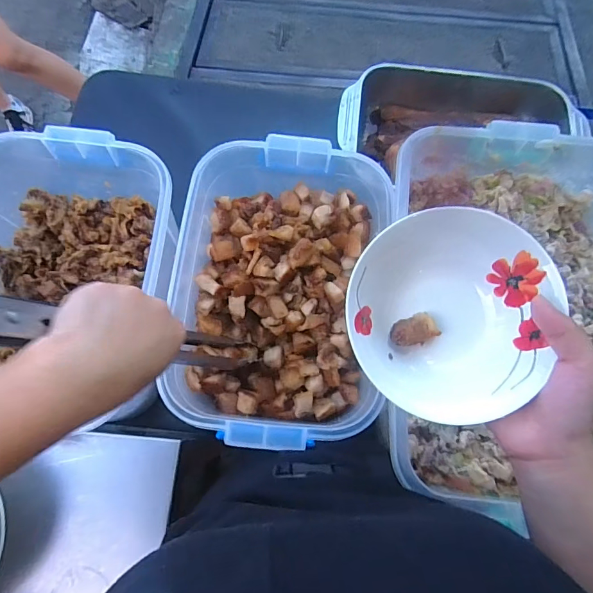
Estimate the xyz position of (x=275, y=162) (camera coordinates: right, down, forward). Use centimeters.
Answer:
(-2.6, -16.9, 51.8)

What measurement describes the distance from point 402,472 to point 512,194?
36.5 centimetres

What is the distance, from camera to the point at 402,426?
1.220 ft

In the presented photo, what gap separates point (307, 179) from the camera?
0.543 metres

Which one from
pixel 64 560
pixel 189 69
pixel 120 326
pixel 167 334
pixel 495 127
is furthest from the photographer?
pixel 189 69

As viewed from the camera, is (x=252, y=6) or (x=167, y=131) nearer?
(x=167, y=131)

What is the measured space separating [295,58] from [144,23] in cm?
78.7

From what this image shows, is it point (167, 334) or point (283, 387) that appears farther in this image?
point (283, 387)

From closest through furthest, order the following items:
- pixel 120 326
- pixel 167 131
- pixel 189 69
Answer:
pixel 120 326 < pixel 167 131 < pixel 189 69

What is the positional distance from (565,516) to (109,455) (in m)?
0.405

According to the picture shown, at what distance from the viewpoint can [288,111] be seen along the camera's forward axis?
2.553 ft

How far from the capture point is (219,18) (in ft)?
5.816

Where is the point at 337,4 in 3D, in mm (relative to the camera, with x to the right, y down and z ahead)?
(185, -1306, 1850)

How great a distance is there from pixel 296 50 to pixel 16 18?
1257 millimetres

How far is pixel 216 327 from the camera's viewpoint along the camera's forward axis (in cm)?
51.5

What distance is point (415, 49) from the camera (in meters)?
1.697

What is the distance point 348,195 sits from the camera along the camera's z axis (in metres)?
0.548

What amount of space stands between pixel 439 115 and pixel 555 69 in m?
1.460

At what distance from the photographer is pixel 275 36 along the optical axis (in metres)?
1.762

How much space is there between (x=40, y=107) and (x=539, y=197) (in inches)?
77.47

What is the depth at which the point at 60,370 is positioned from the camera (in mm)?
223

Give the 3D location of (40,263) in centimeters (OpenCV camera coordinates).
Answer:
(-33.7, -4.4, 54.4)

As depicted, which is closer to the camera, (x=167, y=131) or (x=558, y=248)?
(x=558, y=248)
